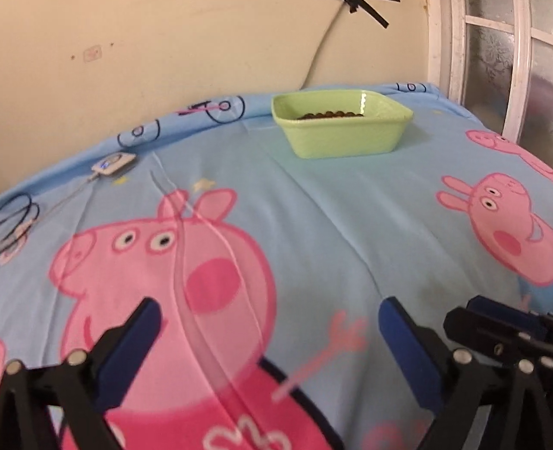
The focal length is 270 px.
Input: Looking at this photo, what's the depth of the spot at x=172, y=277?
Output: 18.9 centimeters or so.
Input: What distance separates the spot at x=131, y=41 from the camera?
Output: Around 31.9 centimeters.
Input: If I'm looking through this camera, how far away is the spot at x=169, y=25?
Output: Its depth is about 32.9 centimeters.
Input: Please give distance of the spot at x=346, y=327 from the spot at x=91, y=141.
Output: I'd say 50.3 centimeters.
